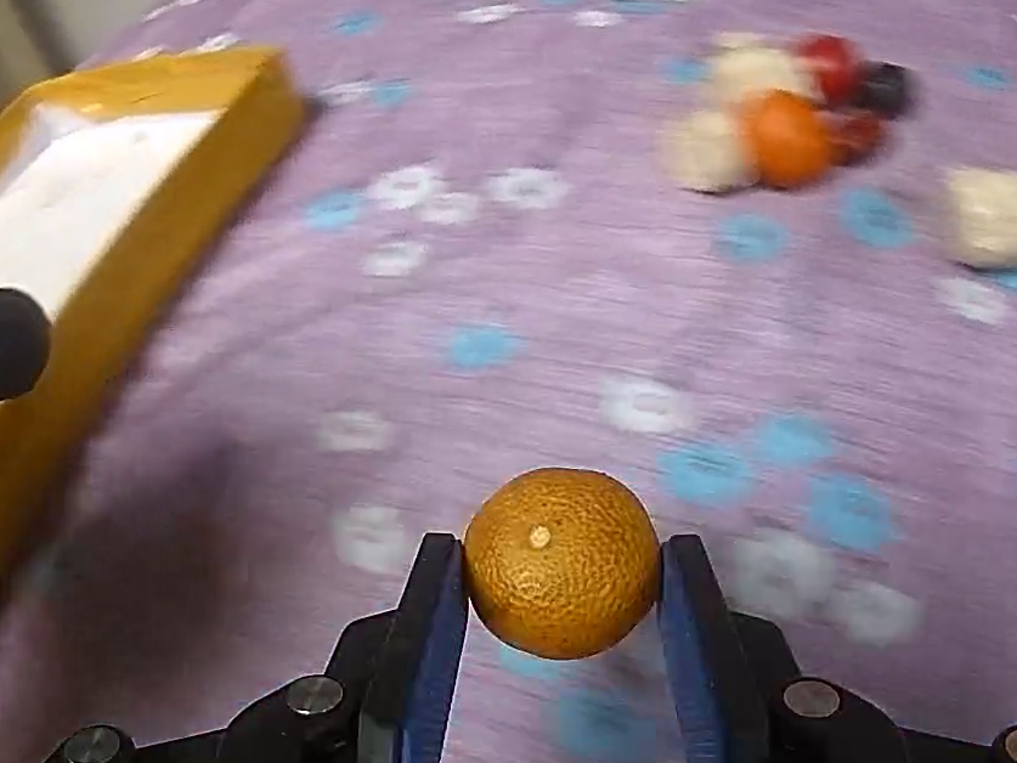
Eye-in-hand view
- Does reaching the red fruit at 832,58 with the camera take a longer move than reaching the orange at 561,552?
- yes
- If this photo were turned upside down, would the orange at 561,552 show up to the right or left of the red fruit at 832,58?
- right
- If the image is revealed gradually from the bottom up, which of the red fruit at 832,58 or the orange at 561,552 appears first?
- the orange
- Explaining to a person looking back at the camera: is the red fruit at 832,58 on their left or right relative to the orange at 561,552?
- left
